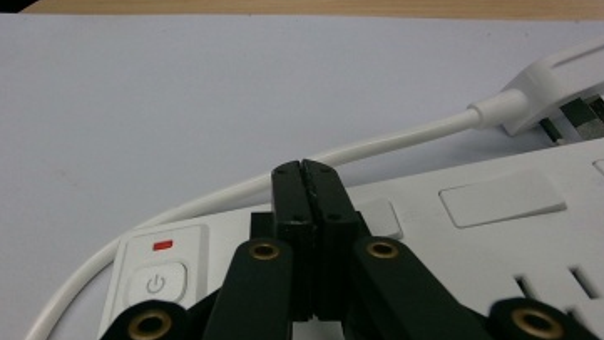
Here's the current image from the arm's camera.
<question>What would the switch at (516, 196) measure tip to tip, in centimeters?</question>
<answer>2.9</answer>
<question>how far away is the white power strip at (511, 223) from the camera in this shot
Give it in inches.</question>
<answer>3.9</answer>
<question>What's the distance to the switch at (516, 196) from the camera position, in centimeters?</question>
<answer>10.2</answer>
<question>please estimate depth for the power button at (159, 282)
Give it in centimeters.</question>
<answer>10.8</answer>
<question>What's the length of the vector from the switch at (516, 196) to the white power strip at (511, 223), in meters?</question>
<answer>0.009</answer>
